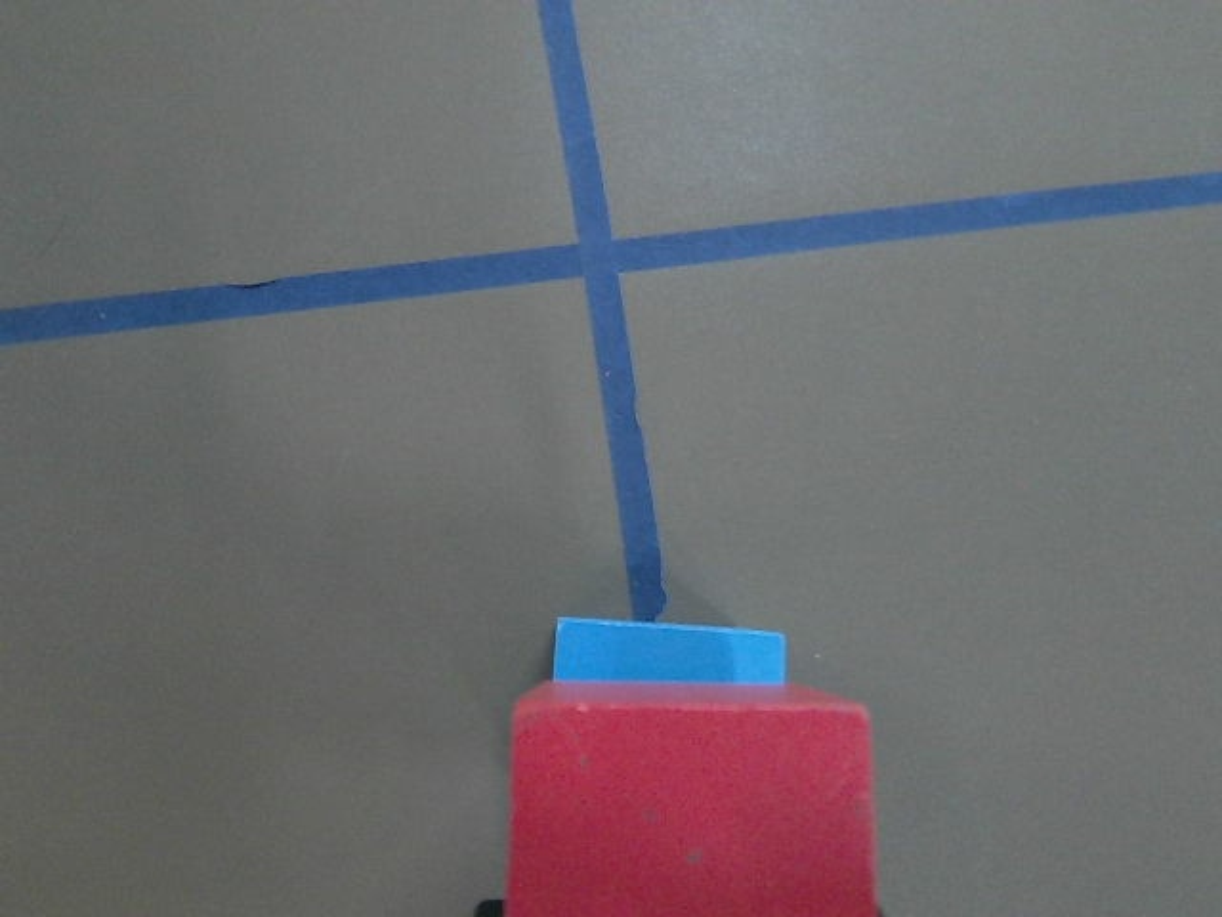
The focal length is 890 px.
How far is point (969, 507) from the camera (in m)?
0.251
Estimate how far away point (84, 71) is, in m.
0.250
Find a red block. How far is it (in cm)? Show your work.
Position in the image: (673, 801)
Edges: (512, 799), (871, 799)
Span in pixels = 871 − 512 = 359 px
Real span ≈ 5.7 cm
Distance from the camera = focal length × real span / span in pixels = 890 × 5.7 / 359 = 14.1 cm
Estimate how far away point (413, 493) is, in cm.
24.1
